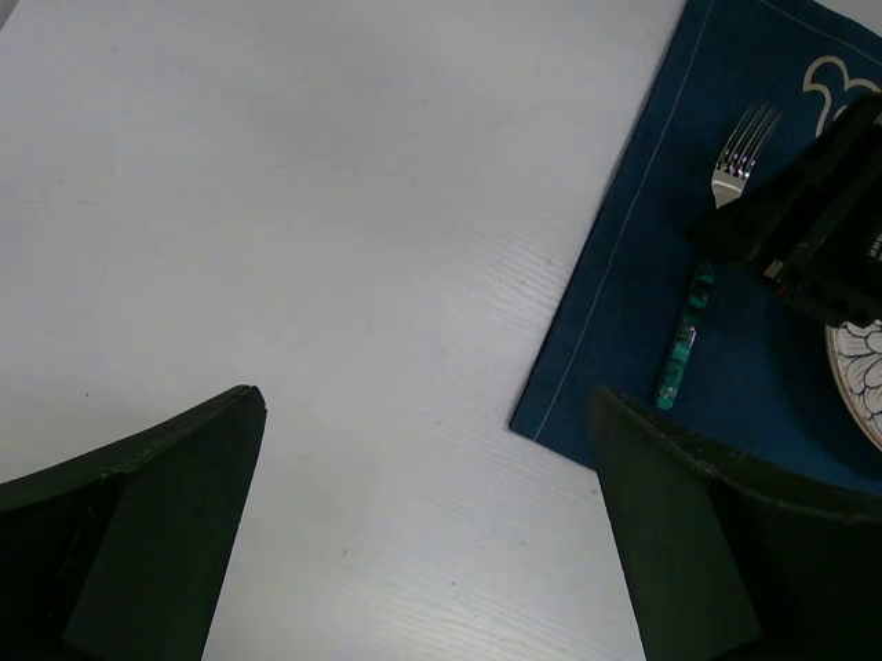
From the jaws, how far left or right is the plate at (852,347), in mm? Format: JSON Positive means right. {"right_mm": 285}
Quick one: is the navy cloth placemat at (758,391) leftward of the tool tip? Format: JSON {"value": false}
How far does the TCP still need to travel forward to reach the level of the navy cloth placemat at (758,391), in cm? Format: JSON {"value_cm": 11.8}
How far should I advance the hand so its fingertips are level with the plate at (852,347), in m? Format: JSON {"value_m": 0.142}
